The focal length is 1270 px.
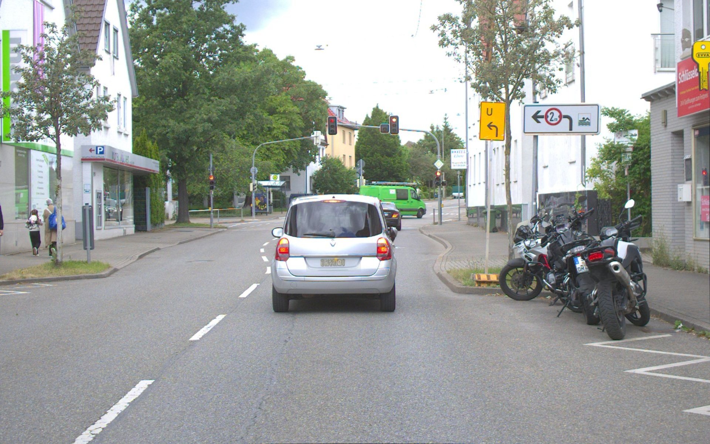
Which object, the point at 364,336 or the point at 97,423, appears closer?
the point at 97,423

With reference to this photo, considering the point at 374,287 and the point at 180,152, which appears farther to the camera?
the point at 180,152

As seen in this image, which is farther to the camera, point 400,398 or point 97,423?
point 400,398

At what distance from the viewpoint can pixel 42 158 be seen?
38.2 meters

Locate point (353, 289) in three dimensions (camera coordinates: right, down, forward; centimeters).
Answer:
(1, 90, 1600)

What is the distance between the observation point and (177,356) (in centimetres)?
1229

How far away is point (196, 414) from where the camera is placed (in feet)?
29.4

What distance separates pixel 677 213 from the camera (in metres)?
25.0

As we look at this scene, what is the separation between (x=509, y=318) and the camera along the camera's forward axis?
54.0ft

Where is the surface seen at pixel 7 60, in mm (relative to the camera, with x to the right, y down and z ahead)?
(-9443, -4269, 34636)

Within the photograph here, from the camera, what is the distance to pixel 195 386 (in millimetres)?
10310

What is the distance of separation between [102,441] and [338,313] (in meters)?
9.16

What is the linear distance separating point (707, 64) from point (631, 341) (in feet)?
28.3

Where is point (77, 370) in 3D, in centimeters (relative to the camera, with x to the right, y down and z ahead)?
(-247, 136, 1137)

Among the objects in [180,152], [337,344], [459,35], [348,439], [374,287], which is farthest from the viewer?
[180,152]

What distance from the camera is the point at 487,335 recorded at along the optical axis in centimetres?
1443

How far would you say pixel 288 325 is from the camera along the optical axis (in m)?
15.4

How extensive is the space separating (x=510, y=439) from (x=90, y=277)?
18541 mm

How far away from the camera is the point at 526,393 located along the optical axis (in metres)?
10.2

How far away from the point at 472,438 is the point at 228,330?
6916mm

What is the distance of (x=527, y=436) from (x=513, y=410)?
1002 millimetres

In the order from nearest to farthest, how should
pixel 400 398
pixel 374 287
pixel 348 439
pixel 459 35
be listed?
pixel 348 439 < pixel 400 398 < pixel 374 287 < pixel 459 35

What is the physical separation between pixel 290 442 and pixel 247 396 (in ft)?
6.62
